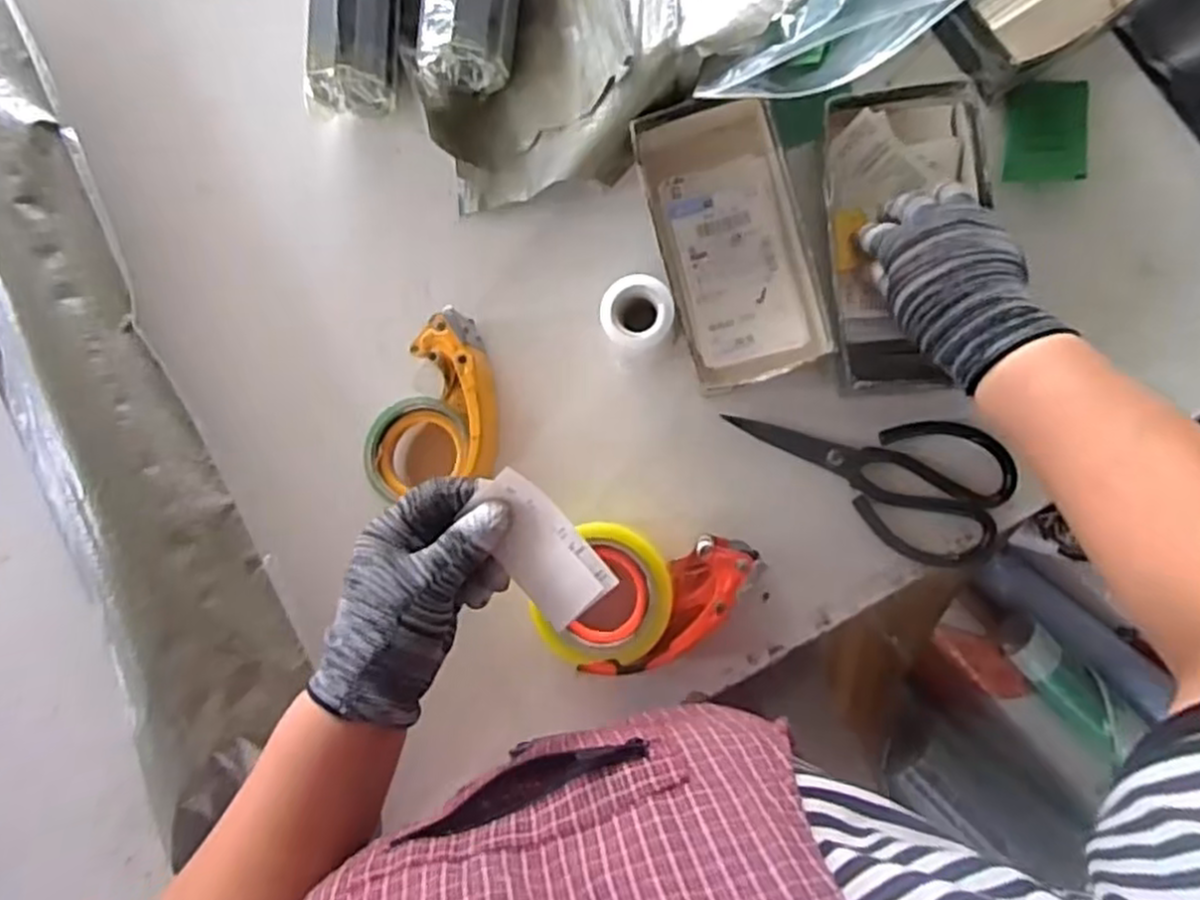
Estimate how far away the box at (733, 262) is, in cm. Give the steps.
Edge pixels: (694, 102), (770, 379)
Physical size ≈ 22.2 cm
Size in the image = sqrt((770 - 694)^2 + (379 - 102)^2) = 287 px
Focal length ≈ 750 px
Depth = focal length * physical size / size in the image = 750 * 22.2 / 287 = 58.0 cm
